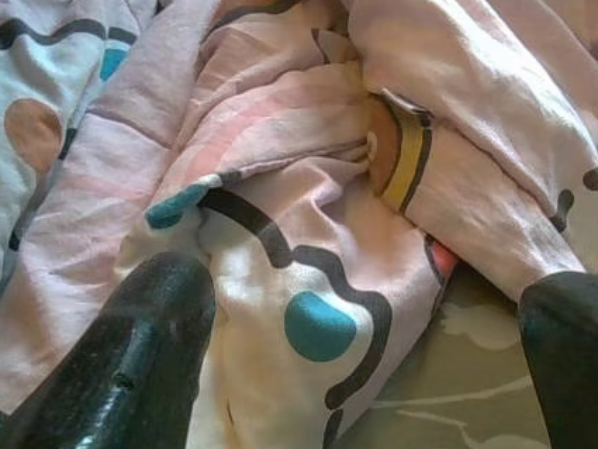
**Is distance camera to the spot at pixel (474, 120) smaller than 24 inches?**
Yes.

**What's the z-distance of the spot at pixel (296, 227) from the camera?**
9.4 inches.

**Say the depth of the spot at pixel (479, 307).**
10.4 inches.

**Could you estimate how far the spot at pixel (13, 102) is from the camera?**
10.3 inches.

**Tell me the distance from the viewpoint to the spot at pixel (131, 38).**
13.0 inches.

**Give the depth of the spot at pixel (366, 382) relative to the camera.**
8.7 inches.

